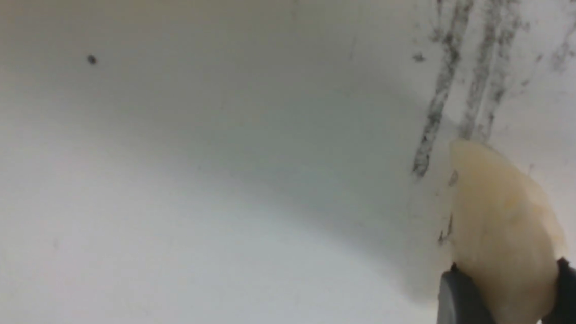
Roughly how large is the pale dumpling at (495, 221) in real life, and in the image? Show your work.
Real size ≈ 4.3 cm
Edge pixels: (450, 156), (553, 305)
Size in pixels = √((553 - 450)² + (305 - 156)²) = 181 px
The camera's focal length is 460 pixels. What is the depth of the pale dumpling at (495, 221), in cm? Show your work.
Distance = focal length · real size / size in pixels = 460 · 4.3 / 181 = 10.9 cm
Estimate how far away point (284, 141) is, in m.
0.113
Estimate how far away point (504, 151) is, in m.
0.108
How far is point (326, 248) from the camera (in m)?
0.119
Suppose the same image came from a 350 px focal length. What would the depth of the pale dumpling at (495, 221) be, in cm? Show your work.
Distance = focal length · real size / size in pixels = 350 · 4.3 / 181 = 8.3 cm
